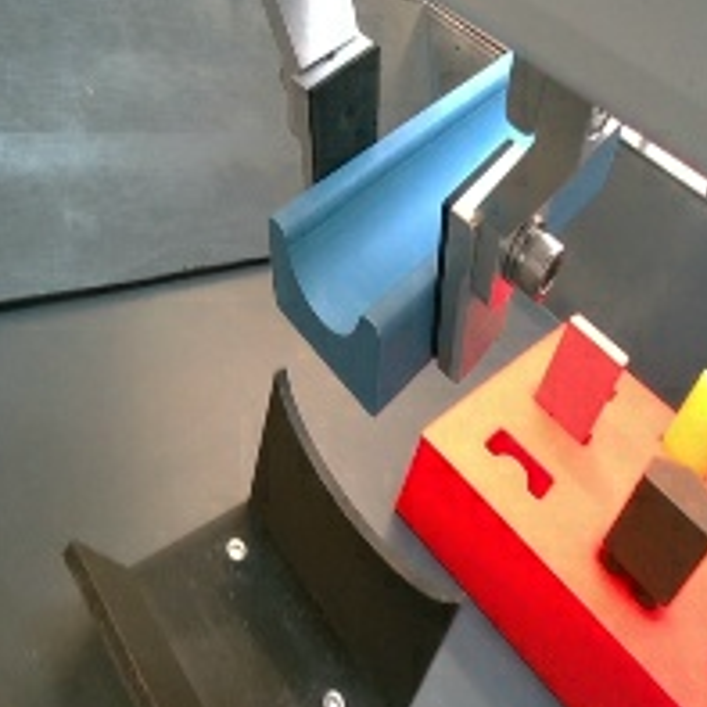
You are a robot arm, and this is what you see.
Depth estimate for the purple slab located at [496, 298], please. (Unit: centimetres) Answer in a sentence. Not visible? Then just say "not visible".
not visible
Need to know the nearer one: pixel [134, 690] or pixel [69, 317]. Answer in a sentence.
It's pixel [134, 690].
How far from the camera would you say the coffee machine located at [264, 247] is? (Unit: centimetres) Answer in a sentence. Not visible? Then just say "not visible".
not visible
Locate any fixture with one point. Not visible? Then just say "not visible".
[267, 611]
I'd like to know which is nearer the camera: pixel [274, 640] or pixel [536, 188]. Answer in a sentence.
Pixel [536, 188] is in front.
